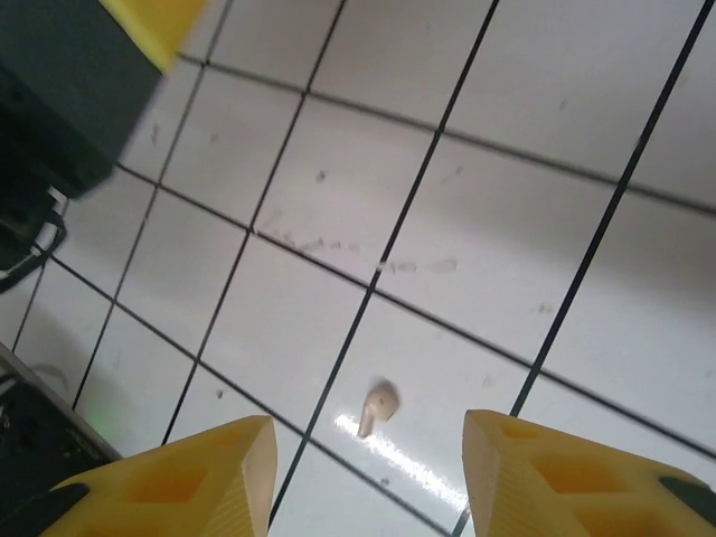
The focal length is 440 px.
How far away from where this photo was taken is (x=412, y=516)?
0.241 meters

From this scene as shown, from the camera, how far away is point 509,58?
0.243 metres

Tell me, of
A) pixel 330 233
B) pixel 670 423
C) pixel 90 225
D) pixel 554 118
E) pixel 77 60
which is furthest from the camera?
pixel 90 225

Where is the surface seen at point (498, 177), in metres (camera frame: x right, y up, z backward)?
(0.076, 0.052, -0.239)

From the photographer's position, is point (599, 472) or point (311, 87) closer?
point (599, 472)

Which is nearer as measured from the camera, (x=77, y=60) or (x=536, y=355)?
(x=77, y=60)

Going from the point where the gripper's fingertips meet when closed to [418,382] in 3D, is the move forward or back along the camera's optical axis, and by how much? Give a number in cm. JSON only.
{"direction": "forward", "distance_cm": 15.3}

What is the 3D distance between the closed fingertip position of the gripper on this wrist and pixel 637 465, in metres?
0.049

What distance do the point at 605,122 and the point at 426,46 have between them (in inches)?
4.40

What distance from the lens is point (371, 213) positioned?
0.879 ft

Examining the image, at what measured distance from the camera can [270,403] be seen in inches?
11.19

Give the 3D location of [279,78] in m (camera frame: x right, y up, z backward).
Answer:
(-0.055, 0.136, -0.307)

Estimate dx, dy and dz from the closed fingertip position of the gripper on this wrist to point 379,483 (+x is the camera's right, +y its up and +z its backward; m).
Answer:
(0.010, -0.085, -0.157)

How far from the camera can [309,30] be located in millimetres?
300

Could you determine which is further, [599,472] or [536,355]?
[536,355]

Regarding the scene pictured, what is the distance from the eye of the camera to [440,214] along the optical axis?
0.251 m

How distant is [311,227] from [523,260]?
130 millimetres

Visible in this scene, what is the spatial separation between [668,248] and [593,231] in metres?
0.033

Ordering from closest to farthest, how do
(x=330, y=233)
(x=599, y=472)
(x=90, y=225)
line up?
(x=599, y=472) < (x=330, y=233) < (x=90, y=225)

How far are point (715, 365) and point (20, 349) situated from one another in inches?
20.03

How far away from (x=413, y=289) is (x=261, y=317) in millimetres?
106

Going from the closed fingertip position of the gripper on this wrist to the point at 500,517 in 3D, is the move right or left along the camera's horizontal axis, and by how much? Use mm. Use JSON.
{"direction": "right", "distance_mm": 20}

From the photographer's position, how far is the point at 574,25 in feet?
0.757

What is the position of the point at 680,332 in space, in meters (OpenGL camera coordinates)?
(0.147, -0.027, -0.199)

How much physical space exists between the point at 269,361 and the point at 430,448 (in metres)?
0.115

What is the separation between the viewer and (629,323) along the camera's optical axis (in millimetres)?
208

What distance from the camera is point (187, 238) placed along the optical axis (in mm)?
327
